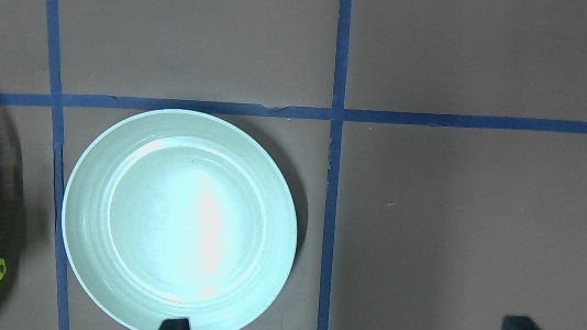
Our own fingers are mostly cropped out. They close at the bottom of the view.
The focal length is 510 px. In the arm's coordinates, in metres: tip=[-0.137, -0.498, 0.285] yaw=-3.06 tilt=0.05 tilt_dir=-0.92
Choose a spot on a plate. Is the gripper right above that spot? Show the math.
Plate: pixel (180, 216)
Going straight down, the gripper lands at: (337, 193)
Error right in the picture ≈ -0.134 m
Error up in the picture ≈ -0.017 m
Picture right, in the arm's axes = (cos(yaw), sin(yaw)) = (cos(-3.06), sin(-3.06)) = (-0.997, -0.082)
Picture up, in the arm's axes = (-sin(yaw), cos(yaw)) = (0.082, -0.997)
Move = error right * picture right + error up * picture up = -0.134 * (-0.997, -0.082) + (-0.017) * (0.082, -0.997) = (0.132, 0.028) m
New position = tip + move = (-0.137, -0.498) + (0.132, 0.028) = (-0.005, -0.470) m
Distance to move = sqrt(0.132^2 + 0.028^2) = 0.135 m
Lined up (within 0.02 m)? 0.135 >= 0.02, so no
